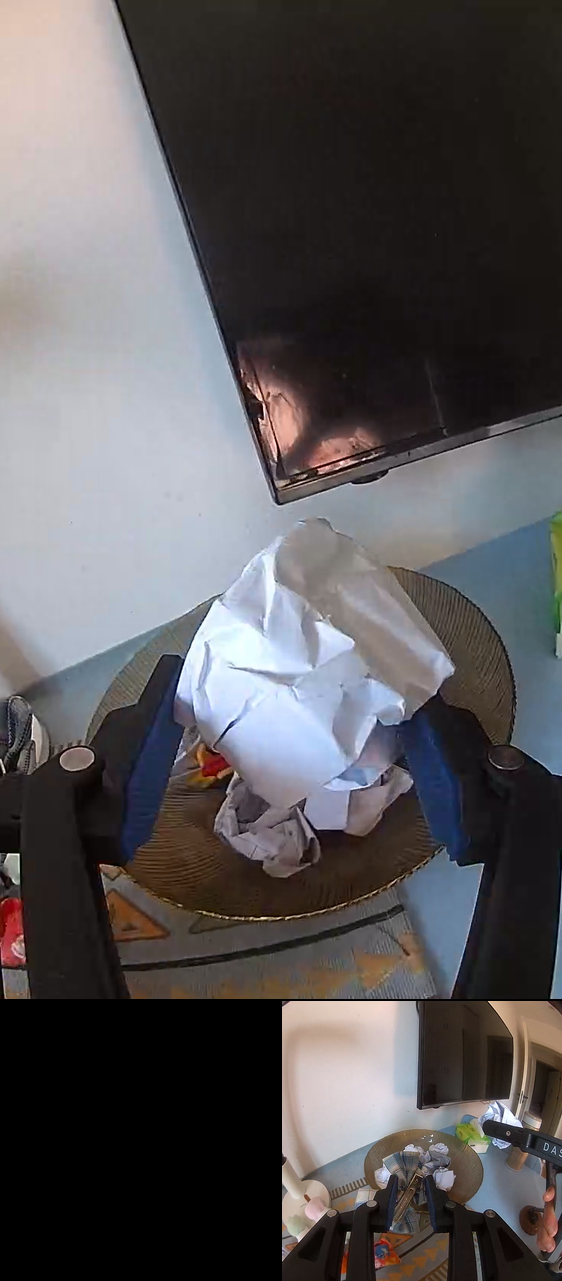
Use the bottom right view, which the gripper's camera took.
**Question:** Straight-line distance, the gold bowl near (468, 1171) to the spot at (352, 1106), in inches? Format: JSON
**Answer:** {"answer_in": 13.0}

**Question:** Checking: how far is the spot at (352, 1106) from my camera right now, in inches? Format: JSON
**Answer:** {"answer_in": 11.7}

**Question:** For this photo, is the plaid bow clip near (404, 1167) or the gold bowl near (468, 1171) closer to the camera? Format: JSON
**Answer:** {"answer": "plaid bow clip"}

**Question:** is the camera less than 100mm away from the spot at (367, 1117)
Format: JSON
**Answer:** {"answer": false}

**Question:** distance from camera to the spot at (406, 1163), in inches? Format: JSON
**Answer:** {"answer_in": 5.5}

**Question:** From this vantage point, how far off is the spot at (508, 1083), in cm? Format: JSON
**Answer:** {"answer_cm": 74.0}

